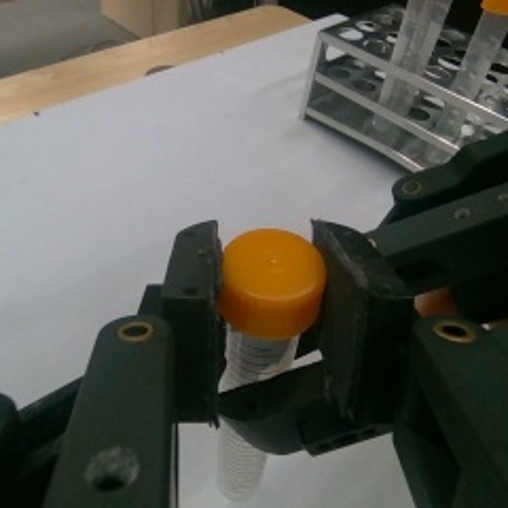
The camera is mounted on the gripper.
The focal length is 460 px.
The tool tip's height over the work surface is 11.6 cm.
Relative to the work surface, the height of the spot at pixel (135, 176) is 0.0 cm.
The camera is 20.4 cm above the work surface.
